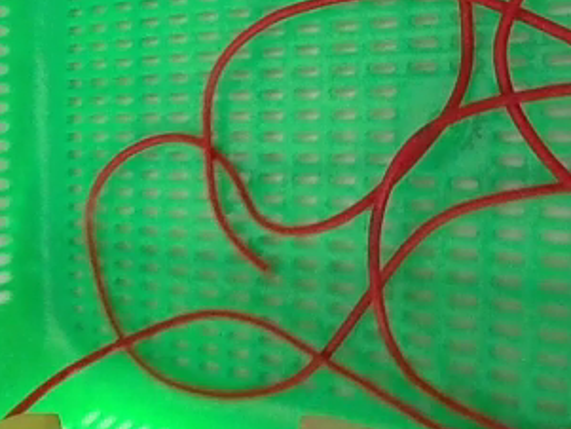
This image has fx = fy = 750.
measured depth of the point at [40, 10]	0.265m
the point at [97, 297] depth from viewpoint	0.271m
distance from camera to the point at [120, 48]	0.257m
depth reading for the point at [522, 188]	0.204m
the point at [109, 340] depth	0.272m
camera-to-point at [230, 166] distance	0.241m
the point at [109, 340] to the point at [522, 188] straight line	0.153m
